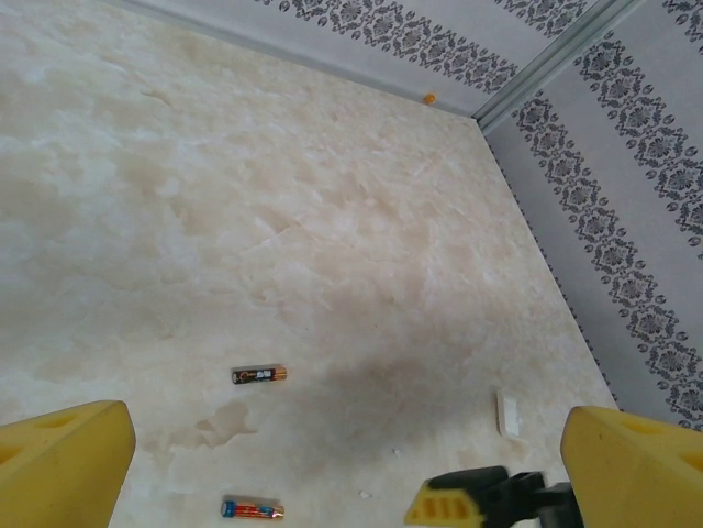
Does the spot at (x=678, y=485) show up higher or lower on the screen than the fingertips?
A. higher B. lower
B
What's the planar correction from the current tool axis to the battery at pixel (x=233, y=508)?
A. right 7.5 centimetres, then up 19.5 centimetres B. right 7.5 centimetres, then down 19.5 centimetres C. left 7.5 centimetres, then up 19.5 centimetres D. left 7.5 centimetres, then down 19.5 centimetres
D
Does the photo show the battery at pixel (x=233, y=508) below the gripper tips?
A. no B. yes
B
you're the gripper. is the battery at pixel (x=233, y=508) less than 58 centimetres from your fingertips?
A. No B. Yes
B
